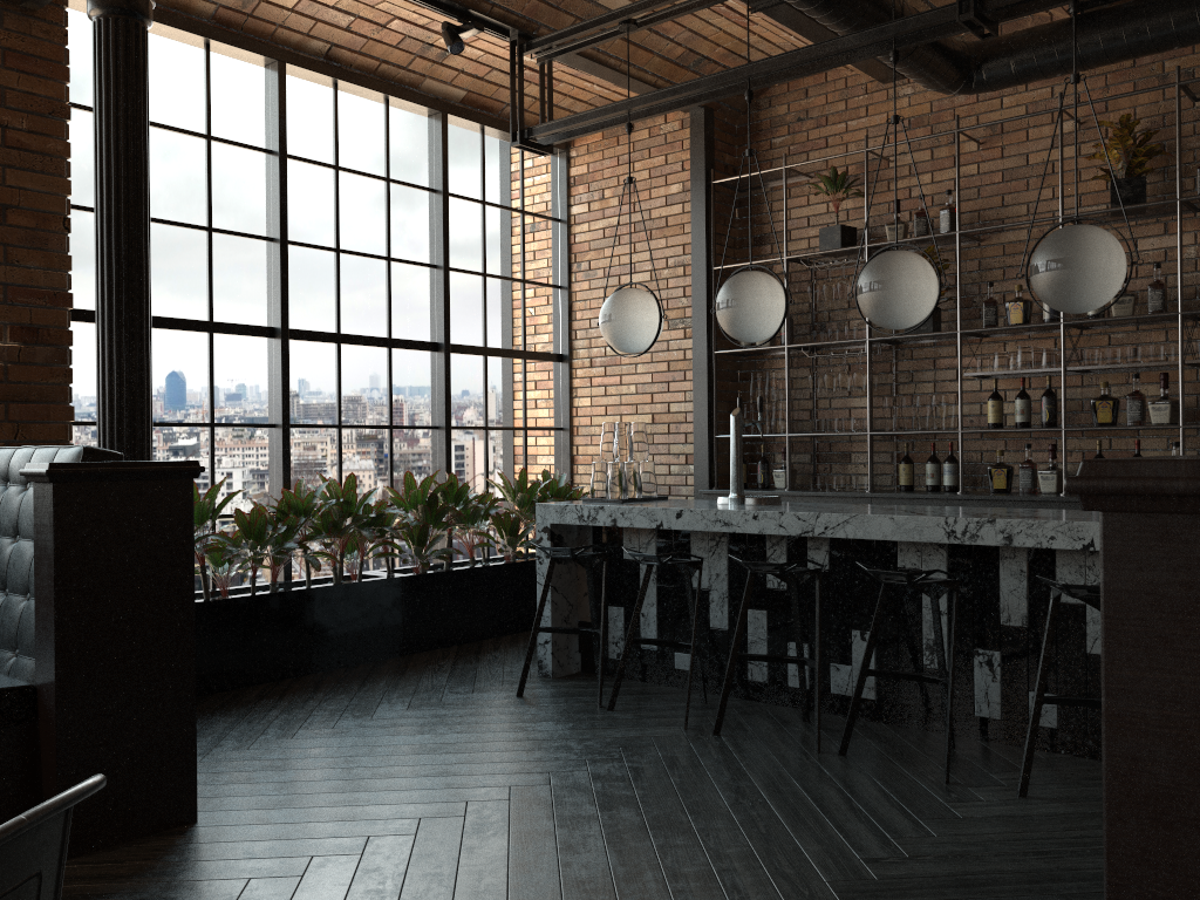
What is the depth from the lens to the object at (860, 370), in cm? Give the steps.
Edge pixels: (858, 348), (858, 389)
True size across the line of sight ≈ 25.9 cm
Apparent size = 389 - 348 = 41 px
Focal length ≈ 1040 px
Depth = focal length · true size / apparent size = 1040 · 25.9 / 41 = 657.0 cm
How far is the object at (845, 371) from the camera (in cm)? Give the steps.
Edge pixels: (847, 348), (844, 390)
True size across the line of sight ≈ 25.8 cm
Apparent size = √((847 - 844)² + (390 - 348)²) = 42 px
Depth = focal length · true size / apparent size = 1040 · 25.8 / 42 = 638.9 cm
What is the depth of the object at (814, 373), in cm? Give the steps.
Edge pixels: (814, 354), (814, 393)
True size across the line of sight ≈ 24.5 cm
Apparent size = 393 - 354 = 39 px
Depth = focal length · true size / apparent size = 1040 · 24.5 / 39 = 653.3 cm
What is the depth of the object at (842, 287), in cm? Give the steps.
Edge pixels: (843, 267), (841, 304)
True size across the line of sight ≈ 23.7 cm
Apparent size = √((843 - 841)² + (304 - 267)²) = 37 px
Depth = focal length · true size / apparent size = 1040 · 23.7 / 37 = 666.2 cm
